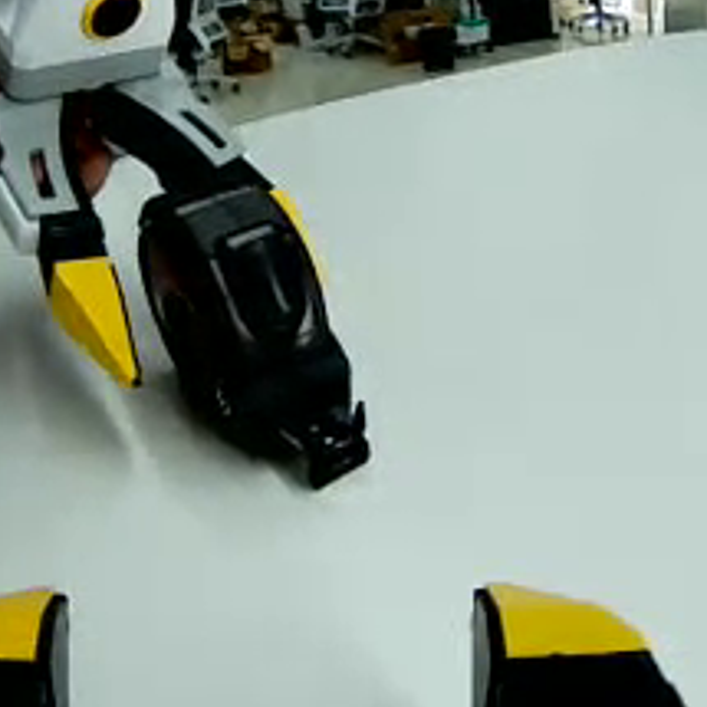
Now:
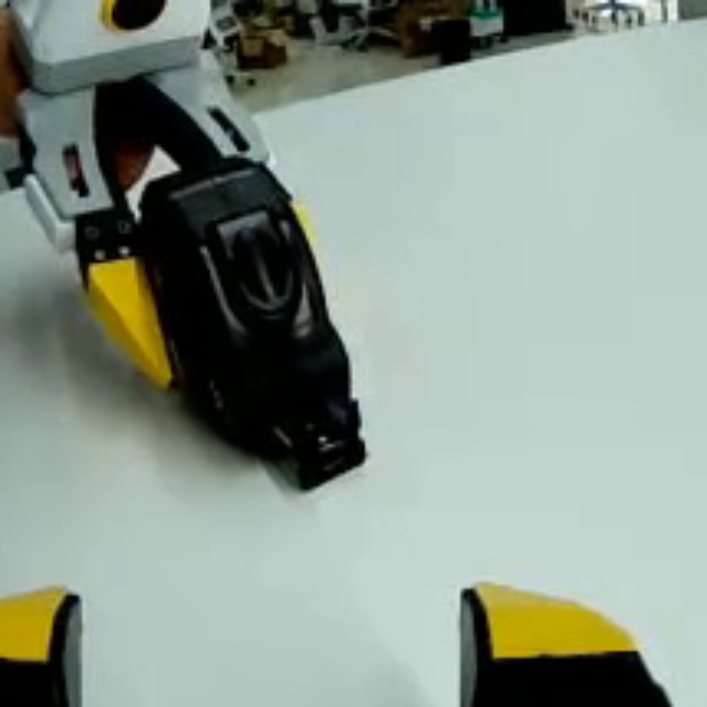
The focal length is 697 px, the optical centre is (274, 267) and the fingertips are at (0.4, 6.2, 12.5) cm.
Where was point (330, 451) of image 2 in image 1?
[338, 451]
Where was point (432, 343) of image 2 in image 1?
[424, 354]
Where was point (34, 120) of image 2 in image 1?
[2, 125]
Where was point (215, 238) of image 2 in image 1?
[224, 252]
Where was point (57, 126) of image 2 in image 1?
[25, 132]
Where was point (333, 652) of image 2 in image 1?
[333, 654]
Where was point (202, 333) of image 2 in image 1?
[212, 342]
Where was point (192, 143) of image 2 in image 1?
[174, 151]
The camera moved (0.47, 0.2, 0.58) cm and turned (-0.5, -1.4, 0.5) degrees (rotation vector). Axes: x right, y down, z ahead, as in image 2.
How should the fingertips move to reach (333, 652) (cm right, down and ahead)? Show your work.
Match in image 1: (333, 654)
Lens distortion: large, but it has little effect on this depth
With the camera's turn undone = (333, 654) rotated by (0.5, 1.4, -0.5) degrees = (353, 646)
Parallax in x = 353 - 333 = 20 px
Pixels from centre = 353 - 274 = 79 px
Depth = (focal length * move right - pixels from centre * move ahead) / parallax = (697 * 0.47 - 79 * 0.58) / 20 = (327.59 - 45.82) / 20 = 281.77 / 20 = 14.1 cm
Right of the camera ~ 1.4 cm
Down from the camera ~ 8.8 cm
Offset = (right, down, depth) - fingertips = (1.4, 8.8, 14.1) - (0.4, 6.2, 12.5) = (1.0, 2.6, 1.6) cm
Would the fingertips close on that exact spot? no
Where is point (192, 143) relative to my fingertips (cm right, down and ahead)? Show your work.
Match in image 1: (174, 151)
Lens distortion: small
With the camera's turn undone = (174, 151) rotated by (0.5, 1.4, -0.5) degrees = (190, 146)
Parallax in y = 146 - 143 = 3 px, too small to triangulate
Depth ~ 28.4 cm
Right of the camera ~ -3.4 cm
Down from the camera ~ -5.2 cm
Offset = (right, down, depth) - fingertips = (-3.4, -5.2, 28.4) - (0.4, 6.2, 12.5) = (-3.8, -11.4, 15.9) cm
Would the fingertips close on that exact spot? no
